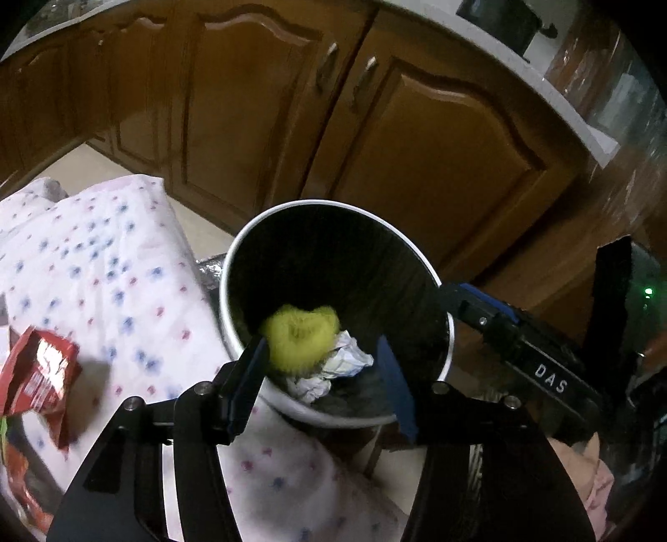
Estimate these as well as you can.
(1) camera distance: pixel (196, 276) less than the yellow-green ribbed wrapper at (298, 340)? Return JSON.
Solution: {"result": true}
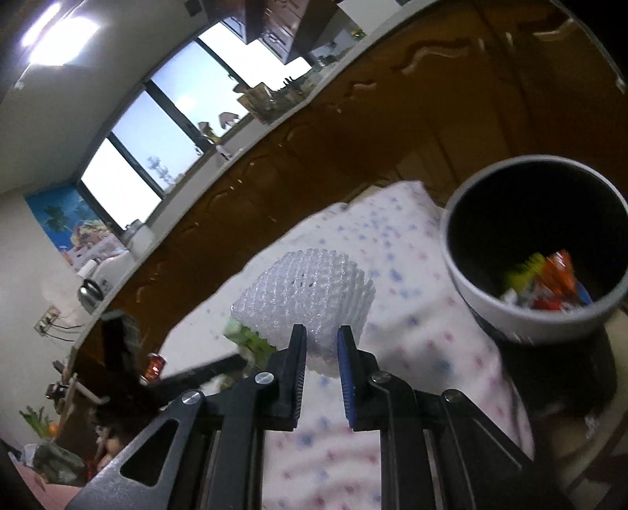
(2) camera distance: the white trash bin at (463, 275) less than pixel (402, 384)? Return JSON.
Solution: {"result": false}
